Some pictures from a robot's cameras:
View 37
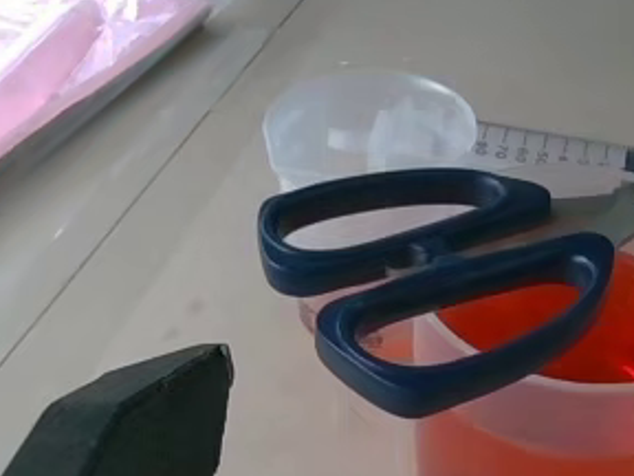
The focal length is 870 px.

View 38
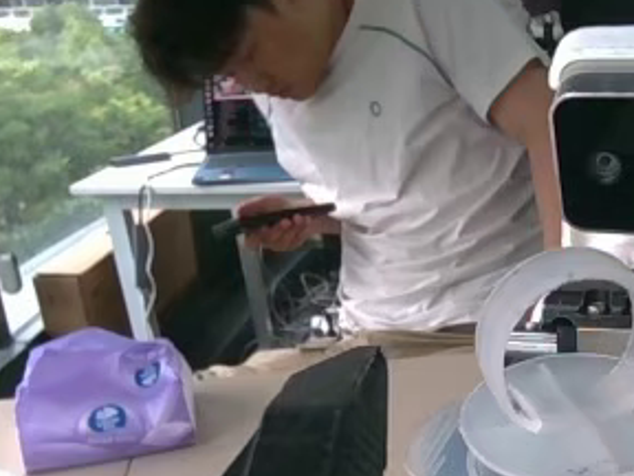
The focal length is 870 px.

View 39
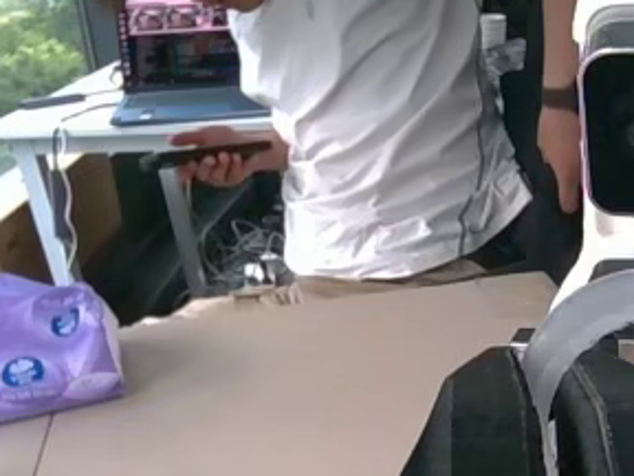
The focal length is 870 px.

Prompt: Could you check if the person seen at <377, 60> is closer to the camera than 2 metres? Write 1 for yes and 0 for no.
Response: 1

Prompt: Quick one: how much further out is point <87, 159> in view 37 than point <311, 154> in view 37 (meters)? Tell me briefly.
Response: Around 0.132 metres deeper.

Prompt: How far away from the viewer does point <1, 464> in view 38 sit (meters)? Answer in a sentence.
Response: I'd estimate 0.651 metres.

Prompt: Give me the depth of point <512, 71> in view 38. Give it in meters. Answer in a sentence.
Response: I'd say 0.986 metres.

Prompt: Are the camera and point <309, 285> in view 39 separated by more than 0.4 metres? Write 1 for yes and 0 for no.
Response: 1

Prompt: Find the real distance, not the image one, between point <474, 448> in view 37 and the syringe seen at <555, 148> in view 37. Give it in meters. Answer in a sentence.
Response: It's about 0.243 metres.

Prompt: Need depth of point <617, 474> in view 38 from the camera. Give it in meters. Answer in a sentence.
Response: The camera is 0.141 metres from point <617, 474> in view 38.

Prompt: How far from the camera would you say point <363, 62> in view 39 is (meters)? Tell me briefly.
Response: Depth: 0.975 metres.

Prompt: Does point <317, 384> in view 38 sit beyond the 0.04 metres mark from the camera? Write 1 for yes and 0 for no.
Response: 1

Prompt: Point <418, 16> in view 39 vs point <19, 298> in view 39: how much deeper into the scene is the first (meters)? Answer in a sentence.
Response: The gap is 0.358 metres.

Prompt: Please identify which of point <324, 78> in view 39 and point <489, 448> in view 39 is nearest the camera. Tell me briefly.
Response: Closer: point <489, 448> in view 39

